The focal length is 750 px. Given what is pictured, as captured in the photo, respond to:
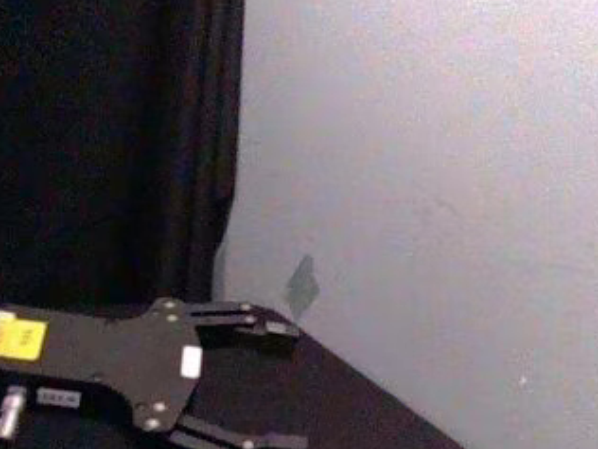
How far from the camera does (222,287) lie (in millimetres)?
1049

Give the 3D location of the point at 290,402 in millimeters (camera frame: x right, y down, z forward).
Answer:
(-7, 155, 641)

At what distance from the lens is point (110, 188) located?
3.292 ft

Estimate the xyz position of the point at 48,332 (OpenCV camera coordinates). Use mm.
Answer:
(-115, 50, 347)

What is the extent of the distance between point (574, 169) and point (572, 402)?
16.3 centimetres

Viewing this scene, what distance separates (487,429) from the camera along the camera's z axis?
0.58 metres

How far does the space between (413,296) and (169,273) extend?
1.443 feet

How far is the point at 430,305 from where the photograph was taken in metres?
0.64

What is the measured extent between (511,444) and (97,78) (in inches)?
26.92

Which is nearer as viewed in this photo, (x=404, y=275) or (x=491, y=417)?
(x=491, y=417)

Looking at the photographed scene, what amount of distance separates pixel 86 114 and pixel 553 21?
0.63m

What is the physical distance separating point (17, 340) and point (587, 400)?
364 millimetres

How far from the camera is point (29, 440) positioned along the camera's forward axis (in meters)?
0.53

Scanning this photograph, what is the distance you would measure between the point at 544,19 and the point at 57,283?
71.2cm

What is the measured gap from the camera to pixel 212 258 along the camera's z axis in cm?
104.4

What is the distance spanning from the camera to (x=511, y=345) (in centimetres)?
55.7

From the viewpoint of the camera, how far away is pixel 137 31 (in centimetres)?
97.8

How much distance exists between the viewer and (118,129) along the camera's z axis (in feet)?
3.26

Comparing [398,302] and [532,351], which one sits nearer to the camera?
[532,351]

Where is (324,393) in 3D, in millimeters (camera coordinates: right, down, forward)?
(24, 153, 667)

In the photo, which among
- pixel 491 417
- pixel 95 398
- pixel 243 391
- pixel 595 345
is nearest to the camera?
pixel 95 398

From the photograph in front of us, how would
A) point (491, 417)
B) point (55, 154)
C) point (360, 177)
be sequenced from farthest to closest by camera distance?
point (55, 154) > point (360, 177) > point (491, 417)

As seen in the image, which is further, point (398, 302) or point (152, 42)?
point (152, 42)
